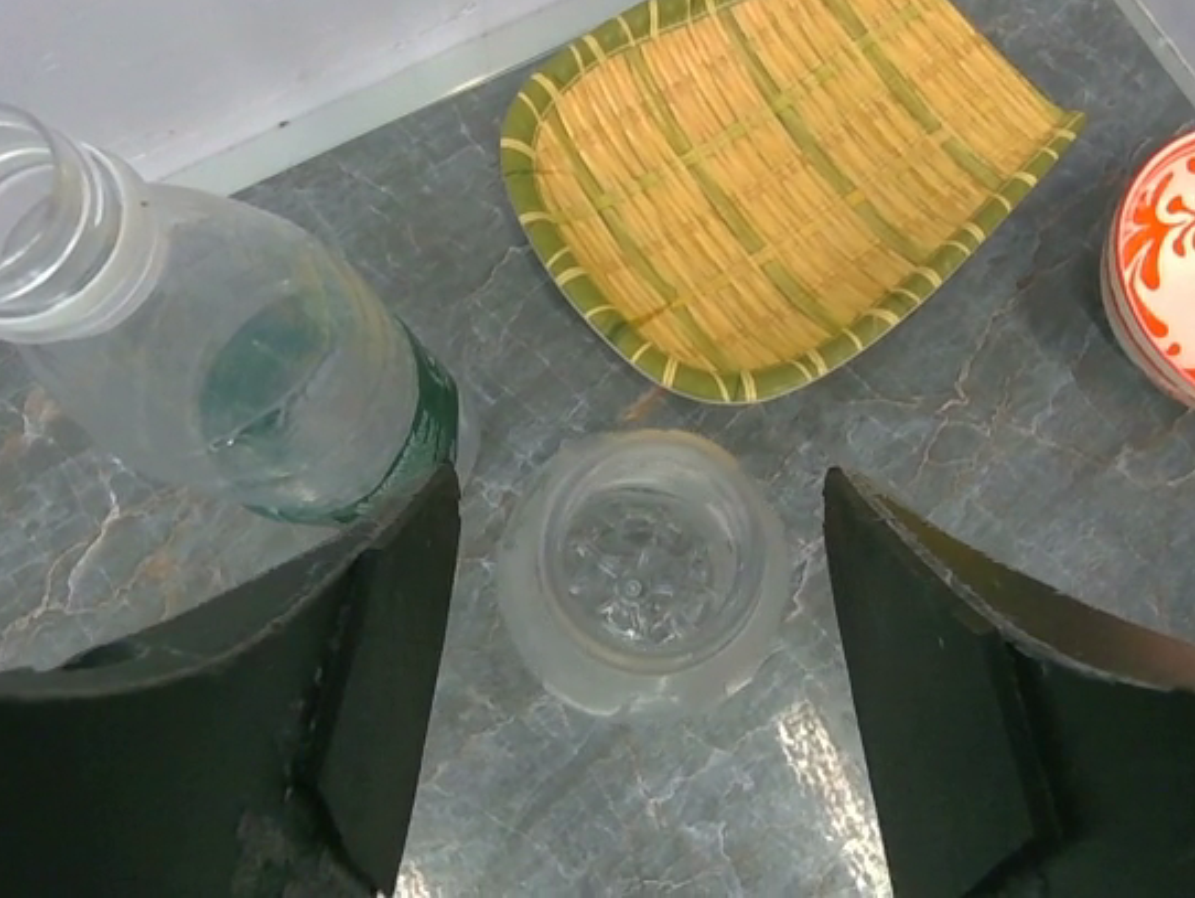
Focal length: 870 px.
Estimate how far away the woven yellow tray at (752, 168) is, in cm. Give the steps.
Actual span ≈ 16.7 cm
Edges: (633, 8), (918, 306)
Span in the image = √((918 − 633)² + (306 − 8)²) = 412 px
Depth = focal length × actual span ÷ span in the image = 870 × 16.7 ÷ 412 = 35.3 cm
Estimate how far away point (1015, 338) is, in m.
0.351
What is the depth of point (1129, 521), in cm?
33.2
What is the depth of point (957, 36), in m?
0.362
